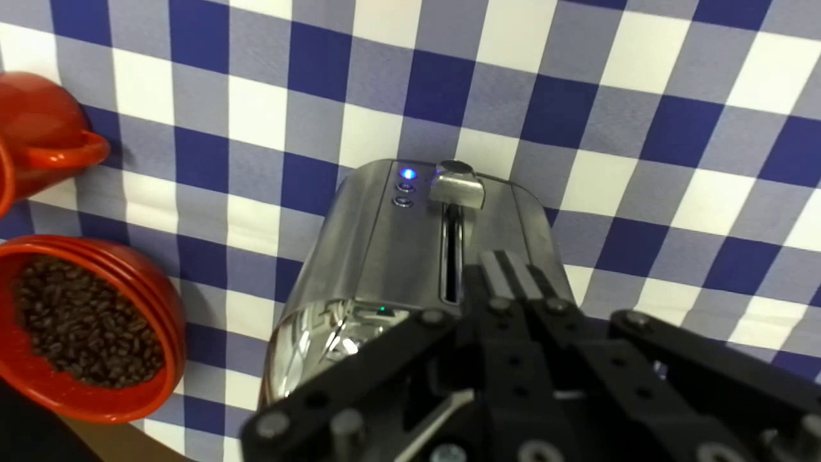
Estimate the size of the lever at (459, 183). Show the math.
Actual size ≈ 3.0 cm
Edges: (433, 178), (484, 188)
Size in the image = √((484 − 433)² + (188 − 178)²) = 52 px
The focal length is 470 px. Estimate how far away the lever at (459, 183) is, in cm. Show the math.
Distance = focal length × actual size / size in the image = 470 × 3.0 / 52 = 27.1 cm
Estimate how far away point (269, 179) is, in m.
0.351
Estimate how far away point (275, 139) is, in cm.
33.8
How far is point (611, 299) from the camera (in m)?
0.365
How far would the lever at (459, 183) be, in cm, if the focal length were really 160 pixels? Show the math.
Distance = focal length × actual size / size in the image = 160 × 3.0 / 52 = 9.2 cm
